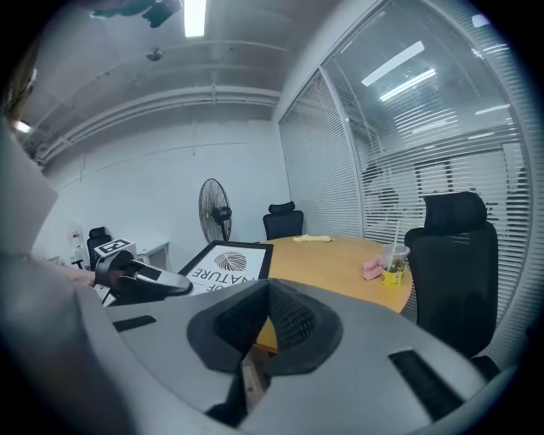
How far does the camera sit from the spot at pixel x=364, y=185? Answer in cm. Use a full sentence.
The spot at pixel x=364, y=185 appears at a camera distance of 82.2 cm.
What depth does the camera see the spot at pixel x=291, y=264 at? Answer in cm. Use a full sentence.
In this image, the depth of the spot at pixel x=291, y=264 is roughly 61.6 cm.
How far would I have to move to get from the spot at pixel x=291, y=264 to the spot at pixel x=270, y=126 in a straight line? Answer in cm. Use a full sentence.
The Euclidean distance from the spot at pixel x=291, y=264 to the spot at pixel x=270, y=126 measures 233.2 cm.
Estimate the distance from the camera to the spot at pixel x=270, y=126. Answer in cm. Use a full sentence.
The distance between the lens and the spot at pixel x=270, y=126 is 204.3 cm.
